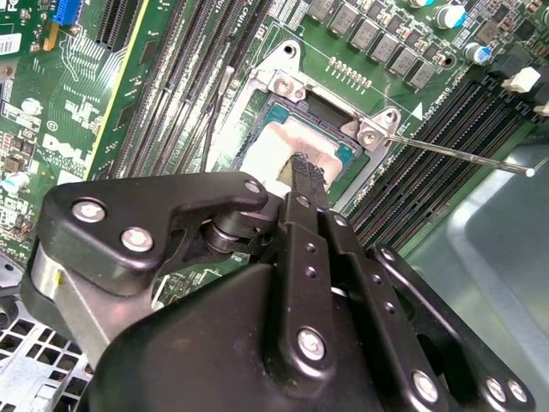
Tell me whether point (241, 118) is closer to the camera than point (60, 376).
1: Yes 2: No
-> 1
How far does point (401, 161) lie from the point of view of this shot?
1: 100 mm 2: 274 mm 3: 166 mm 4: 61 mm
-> 3
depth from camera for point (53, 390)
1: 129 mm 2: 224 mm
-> 2
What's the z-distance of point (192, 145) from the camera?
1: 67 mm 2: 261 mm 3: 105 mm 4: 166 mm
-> 4
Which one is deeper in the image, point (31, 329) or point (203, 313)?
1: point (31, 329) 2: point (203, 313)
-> 1
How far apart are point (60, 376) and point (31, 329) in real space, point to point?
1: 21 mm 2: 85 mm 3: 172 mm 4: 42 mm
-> 4
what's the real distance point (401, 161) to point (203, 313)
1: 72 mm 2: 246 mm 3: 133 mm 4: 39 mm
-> 3
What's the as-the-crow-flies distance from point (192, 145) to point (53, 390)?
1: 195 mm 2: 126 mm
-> 1
